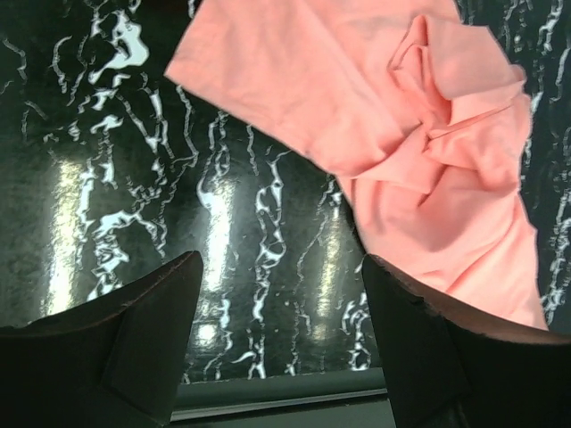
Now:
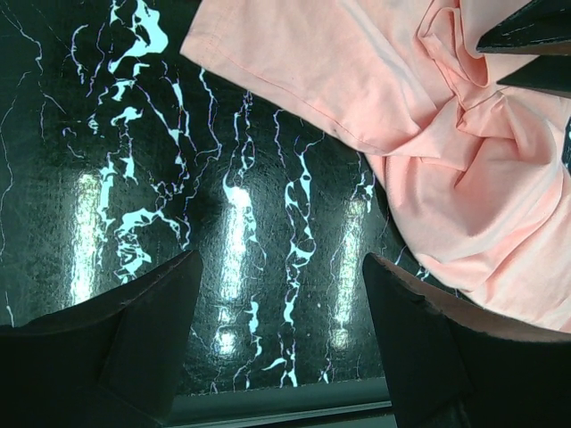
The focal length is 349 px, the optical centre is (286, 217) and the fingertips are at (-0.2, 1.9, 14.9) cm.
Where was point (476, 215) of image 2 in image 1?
[438, 234]
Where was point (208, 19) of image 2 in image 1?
[192, 45]
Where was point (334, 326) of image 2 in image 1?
[300, 323]
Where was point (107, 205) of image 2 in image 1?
[86, 208]
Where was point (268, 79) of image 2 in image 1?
[246, 103]
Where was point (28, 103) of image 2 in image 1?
[11, 111]
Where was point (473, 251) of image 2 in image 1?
[433, 266]
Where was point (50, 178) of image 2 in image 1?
[31, 182]
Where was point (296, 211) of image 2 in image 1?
[267, 216]
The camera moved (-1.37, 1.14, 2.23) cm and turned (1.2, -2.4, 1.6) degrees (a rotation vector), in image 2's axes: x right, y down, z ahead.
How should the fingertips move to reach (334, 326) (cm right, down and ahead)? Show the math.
Same point in image 1: (300, 323)
Lens distortion: small
With the camera's turn undone = (300, 323) rotated by (-1.2, 2.4, -1.6) degrees = (318, 331)
Disparity in x = 318 - 334 = -16 px
Pixels from centre = 318 - 286 = 32 px
Depth = (focal length × move right - pixels from centre × move ahead) / disparity = (349 × (-1.37) - 32 × 2.23) / (-16) = (-478.13 - 71.36) / (-16) = -549.49 / (-16) = 34.3 cm
Right of the camera = (x - centre x) × depth / focal length = (334 - 286) × 34.3 / 349 = 4.7 cm
Down from the camera = (y - centre y) × depth / focal length = (326 - 217) × 34.3 / 349 = 10.7 cm
Offset = (right, down, depth) - fingertips = (4.7, 10.7, 34.3) - (-0.2, 1.9, 14.9) = (4.9, 8.8, 19.4) cm
Is that point where the fingertips would close? no
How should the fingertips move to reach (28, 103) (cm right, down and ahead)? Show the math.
Same point in image 1: (11, 111)
Lens distortion: small
With the camera's turn undone = (11, 111) rotated by (-1.2, 2.4, -1.6) degrees = (33, 129)
Disparity in y = 129 - 103 = 26 px
Pixels from centre = 129 - 217 = -88 px
Depth = (focal length × move down - pixels from centre × move ahead) / disparity = (349 × 1.14 - (-88) × 2.23) / 26 = (397.86 - (-196.24)) / 26 = 594.1 / 26 = 22.9 cm
Right of the camera ≈ -17.3 cm
Down from the camera ≈ -7.5 cm
Offset = (right, down, depth) - fingertips = (-17.3, -7.5, 22.9) - (-0.2, 1.9, 14.9) = (-17.1, -9.4, 8.0) cm
Is that point where the fingertips would close? no
